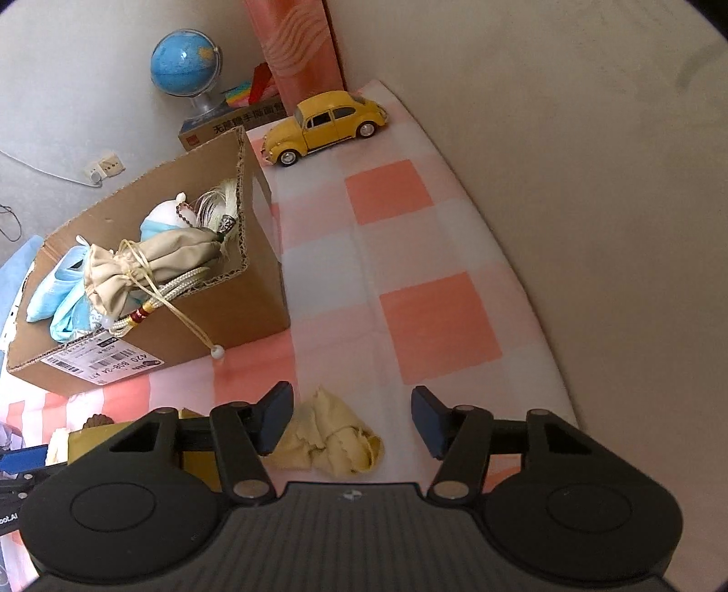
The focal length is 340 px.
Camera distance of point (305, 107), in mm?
Approximately 256 mm.
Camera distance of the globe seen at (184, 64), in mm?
Approximately 620 mm.
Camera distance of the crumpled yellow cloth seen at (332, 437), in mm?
Approximately 139 mm.
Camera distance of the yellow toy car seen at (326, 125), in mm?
Approximately 259 mm.
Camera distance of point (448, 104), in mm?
Approximately 200 mm.
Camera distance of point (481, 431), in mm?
Approximately 87 mm.
